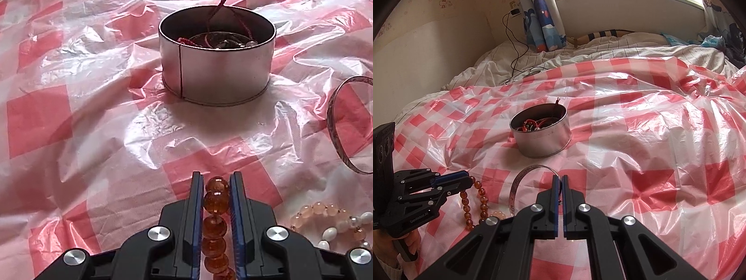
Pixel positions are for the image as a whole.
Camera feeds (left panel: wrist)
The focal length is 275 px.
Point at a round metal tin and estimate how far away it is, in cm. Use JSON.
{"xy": [217, 62], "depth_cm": 19.3}
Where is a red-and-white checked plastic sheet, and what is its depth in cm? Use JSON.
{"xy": [14, 110], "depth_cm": 18.0}
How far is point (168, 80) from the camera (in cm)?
22.6
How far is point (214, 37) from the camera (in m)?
0.26
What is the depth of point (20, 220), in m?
0.15
